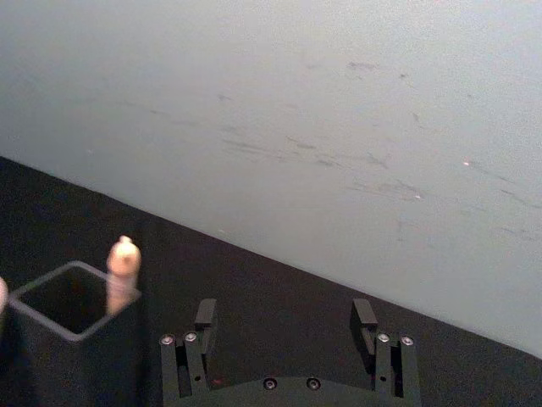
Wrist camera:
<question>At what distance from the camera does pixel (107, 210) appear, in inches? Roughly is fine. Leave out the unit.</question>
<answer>22</answer>
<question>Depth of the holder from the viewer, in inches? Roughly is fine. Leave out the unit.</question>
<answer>8</answer>
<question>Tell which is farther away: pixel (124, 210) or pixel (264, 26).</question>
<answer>pixel (124, 210)</answer>
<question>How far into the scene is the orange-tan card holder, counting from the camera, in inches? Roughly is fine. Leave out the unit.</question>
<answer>orange-tan card holder not found</answer>
